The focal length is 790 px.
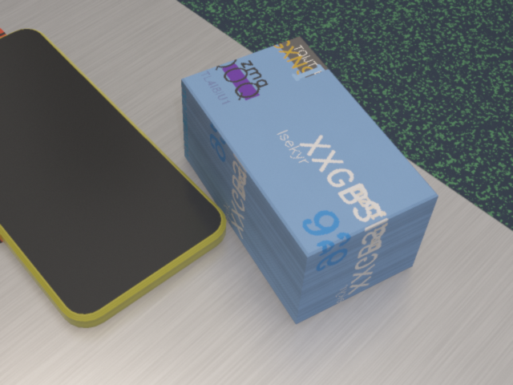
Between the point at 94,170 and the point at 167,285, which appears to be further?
the point at 94,170

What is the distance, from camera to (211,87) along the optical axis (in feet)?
0.979

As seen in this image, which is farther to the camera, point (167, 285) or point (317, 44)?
point (317, 44)

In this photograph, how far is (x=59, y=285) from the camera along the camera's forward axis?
0.287 metres

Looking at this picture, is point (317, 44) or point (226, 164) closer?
point (226, 164)

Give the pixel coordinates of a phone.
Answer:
[89, 189]

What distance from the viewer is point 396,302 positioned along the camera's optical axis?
299mm

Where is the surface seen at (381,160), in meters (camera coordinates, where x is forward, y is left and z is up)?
(0.280, -0.044, 0.011)

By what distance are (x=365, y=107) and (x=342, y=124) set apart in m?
1.027

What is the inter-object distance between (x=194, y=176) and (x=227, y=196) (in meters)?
0.031

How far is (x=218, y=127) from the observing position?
28.6 centimetres

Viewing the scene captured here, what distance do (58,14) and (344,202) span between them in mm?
198

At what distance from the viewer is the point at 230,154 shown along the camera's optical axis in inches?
11.17

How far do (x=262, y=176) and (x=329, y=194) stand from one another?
0.024 meters

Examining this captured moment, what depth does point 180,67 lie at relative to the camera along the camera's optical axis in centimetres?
37.1

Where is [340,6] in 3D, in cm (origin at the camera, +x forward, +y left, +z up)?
(145.3, -15.3, 34.1)

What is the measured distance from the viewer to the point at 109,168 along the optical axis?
0.321 metres

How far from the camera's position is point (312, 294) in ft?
0.914
